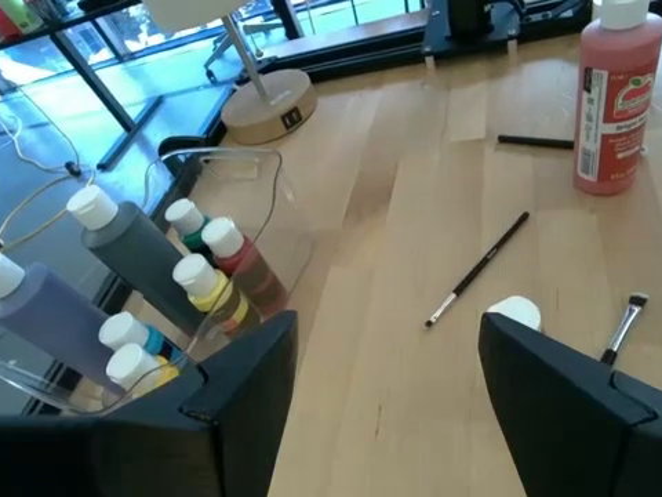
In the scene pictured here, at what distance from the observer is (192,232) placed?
403 mm

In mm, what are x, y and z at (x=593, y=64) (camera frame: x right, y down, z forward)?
(184, -129, 305)

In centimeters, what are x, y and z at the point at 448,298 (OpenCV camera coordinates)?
(9.6, 4.1, 36.0)

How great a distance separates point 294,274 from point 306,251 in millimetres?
29

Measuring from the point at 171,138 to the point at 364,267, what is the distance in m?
0.384

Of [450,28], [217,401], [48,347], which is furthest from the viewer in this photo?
[450,28]

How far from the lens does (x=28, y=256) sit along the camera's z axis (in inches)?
90.51

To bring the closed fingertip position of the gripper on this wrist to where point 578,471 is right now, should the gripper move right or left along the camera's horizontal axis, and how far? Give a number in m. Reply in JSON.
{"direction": "right", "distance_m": 0.024}

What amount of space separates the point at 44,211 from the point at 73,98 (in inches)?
63.07

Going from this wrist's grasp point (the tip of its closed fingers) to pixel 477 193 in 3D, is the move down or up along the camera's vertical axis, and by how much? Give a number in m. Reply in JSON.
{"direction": "up", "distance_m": 0.073}

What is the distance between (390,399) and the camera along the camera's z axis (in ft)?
1.070

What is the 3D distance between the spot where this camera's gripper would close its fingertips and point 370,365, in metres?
0.252

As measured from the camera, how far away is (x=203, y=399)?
6.4cm

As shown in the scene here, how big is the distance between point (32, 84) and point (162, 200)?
4.478 m

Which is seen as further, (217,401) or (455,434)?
(455,434)

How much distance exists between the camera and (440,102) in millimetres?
548

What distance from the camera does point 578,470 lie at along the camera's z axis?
66 mm

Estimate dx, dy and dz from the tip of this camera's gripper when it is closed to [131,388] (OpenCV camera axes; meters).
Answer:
(-0.144, 0.071, 0.185)

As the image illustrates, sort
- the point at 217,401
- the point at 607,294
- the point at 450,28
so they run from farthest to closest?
1. the point at 450,28
2. the point at 607,294
3. the point at 217,401

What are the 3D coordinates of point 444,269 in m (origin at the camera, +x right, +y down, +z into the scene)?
(0.099, 0.019, 0.385)

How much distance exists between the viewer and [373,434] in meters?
0.314

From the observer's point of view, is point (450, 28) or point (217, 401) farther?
point (450, 28)

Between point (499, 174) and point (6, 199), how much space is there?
10.679 ft

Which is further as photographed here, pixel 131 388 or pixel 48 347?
pixel 48 347

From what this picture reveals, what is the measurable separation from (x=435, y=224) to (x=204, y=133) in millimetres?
390

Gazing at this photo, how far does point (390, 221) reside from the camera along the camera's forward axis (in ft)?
1.461

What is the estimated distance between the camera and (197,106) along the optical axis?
284.4 centimetres
